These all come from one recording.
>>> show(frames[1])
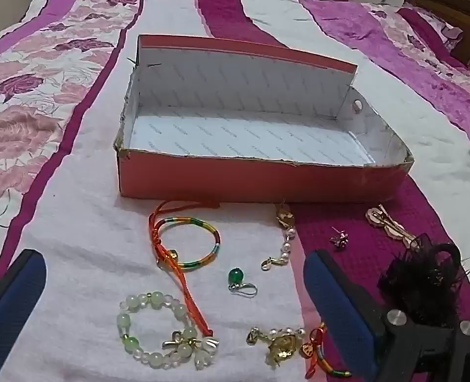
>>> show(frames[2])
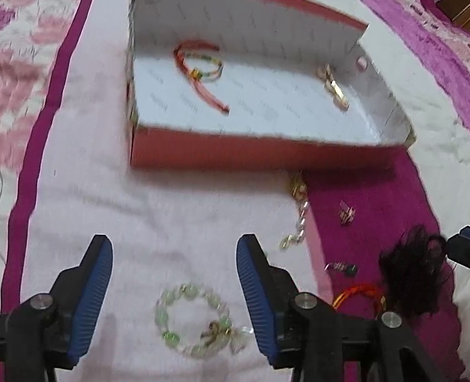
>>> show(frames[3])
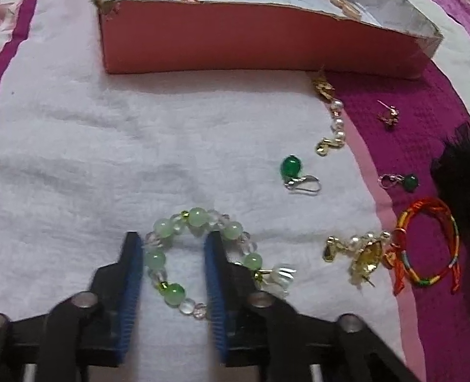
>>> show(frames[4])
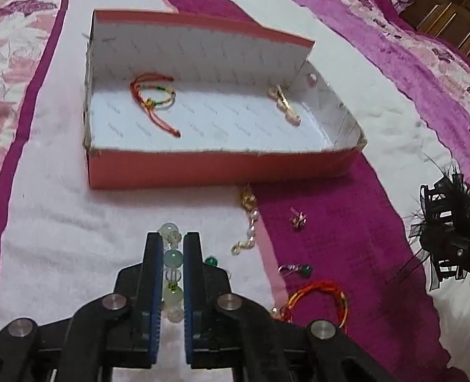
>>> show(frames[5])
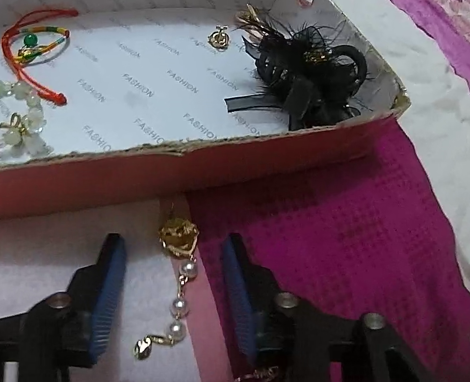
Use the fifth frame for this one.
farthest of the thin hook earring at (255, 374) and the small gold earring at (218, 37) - the small gold earring
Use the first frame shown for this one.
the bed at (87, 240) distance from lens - 185 mm
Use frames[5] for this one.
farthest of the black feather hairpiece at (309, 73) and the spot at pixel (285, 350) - the black feather hairpiece at (309, 73)
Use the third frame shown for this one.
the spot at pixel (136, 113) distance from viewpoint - 134 mm
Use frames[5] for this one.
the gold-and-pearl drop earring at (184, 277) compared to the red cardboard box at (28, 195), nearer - the red cardboard box
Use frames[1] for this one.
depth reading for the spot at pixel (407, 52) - 1038 mm
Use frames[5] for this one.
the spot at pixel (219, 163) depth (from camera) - 108 mm
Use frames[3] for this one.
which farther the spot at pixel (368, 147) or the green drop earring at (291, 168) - the spot at pixel (368, 147)
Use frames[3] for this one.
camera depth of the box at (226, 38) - 141 mm
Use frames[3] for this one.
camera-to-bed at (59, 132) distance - 120 mm
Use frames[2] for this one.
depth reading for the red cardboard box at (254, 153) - 207 mm
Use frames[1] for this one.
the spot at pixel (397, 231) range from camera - 244 mm
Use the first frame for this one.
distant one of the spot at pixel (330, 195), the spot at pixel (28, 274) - the spot at pixel (330, 195)
